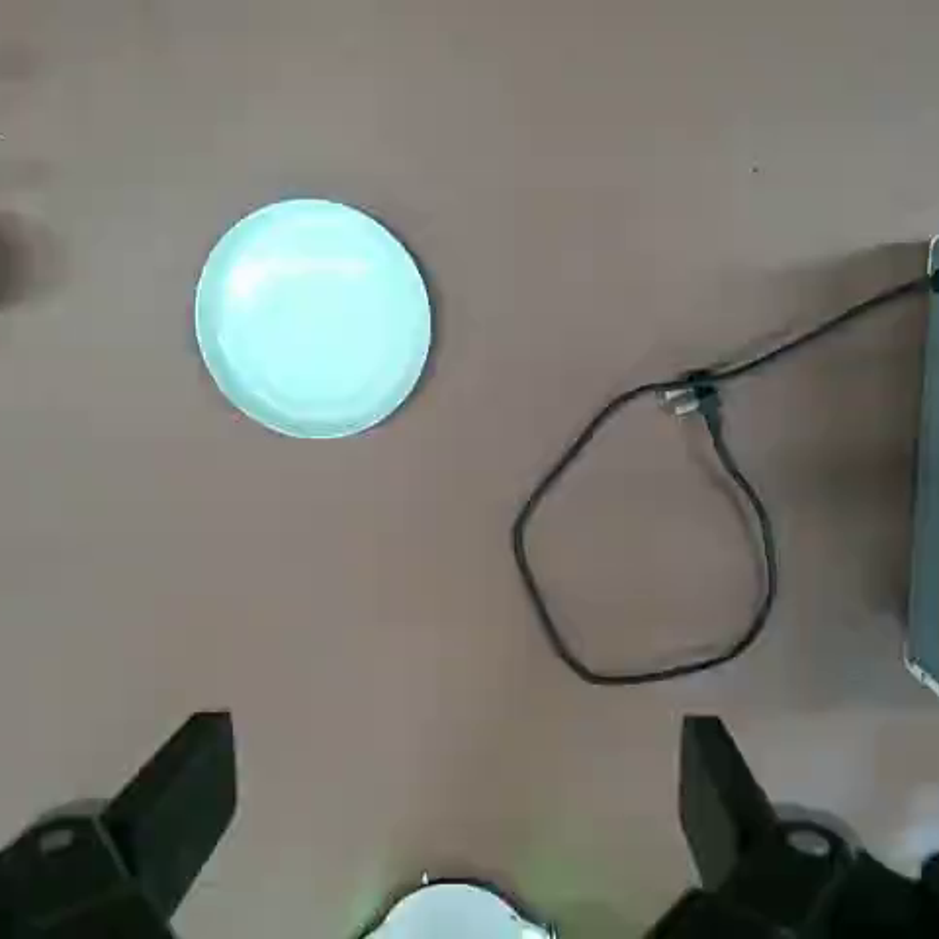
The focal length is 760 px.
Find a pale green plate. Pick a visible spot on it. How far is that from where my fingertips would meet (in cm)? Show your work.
Where the fingertips would meet: at (462, 726), depth ≈ 15.6 cm
Pale green plate: at (313, 331), depth ≈ 61.0 cm
Ahead = object depth − fingertip depth = 61.0 − 15.6 = 45.4 cm
Right of the fingertips ≈ -14.3 cm
Down from the fingertips ≈ -17.0 cm
Straight-line distance = √(ahead² + right² + down²) = √(45.4² + (-14.3)² + (-17.0)²) = 50.5 cm
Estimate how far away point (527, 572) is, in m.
0.67
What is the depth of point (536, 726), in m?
0.70
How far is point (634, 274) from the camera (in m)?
0.61
